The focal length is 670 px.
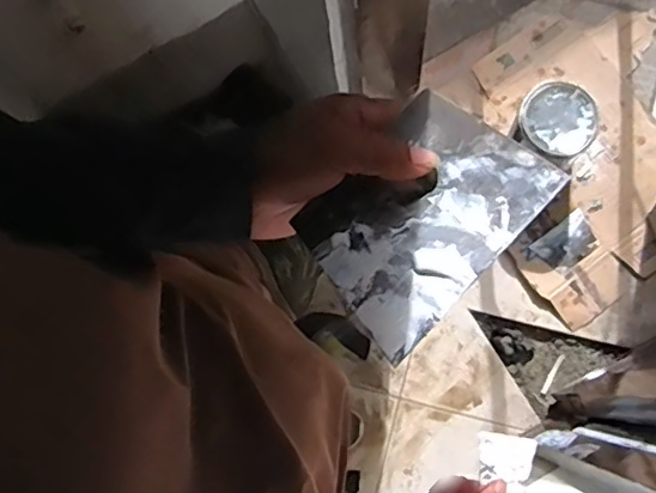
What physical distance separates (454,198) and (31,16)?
0.98m

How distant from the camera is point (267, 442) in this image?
0.35m

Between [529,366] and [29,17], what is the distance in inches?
48.45

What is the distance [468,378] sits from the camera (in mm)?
1528

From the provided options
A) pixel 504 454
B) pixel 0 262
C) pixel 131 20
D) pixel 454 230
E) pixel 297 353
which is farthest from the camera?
pixel 131 20

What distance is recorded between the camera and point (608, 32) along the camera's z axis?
1.70 m

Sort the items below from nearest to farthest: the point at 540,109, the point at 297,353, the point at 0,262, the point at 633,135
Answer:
1. the point at 0,262
2. the point at 297,353
3. the point at 540,109
4. the point at 633,135

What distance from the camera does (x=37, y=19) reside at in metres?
1.14

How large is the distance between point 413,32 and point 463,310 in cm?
81.0

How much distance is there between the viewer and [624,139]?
1.61 meters

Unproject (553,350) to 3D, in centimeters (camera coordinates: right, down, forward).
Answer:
(54.4, 24.9, 156.6)

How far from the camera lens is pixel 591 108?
140.6 centimetres

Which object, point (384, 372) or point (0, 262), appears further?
point (384, 372)

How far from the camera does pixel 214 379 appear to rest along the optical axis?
0.34 meters

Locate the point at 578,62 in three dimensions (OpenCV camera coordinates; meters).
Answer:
(0.639, -0.465, 1.691)

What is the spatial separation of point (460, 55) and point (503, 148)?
1433 mm

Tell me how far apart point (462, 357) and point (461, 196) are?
1182mm

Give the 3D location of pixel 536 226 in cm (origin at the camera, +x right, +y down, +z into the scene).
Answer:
(50.4, -4.7, 158.7)

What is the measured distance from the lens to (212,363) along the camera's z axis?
34.7 centimetres

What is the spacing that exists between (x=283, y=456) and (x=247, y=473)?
0.03 metres

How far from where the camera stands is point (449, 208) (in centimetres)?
37.9

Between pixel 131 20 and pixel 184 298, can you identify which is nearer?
pixel 184 298
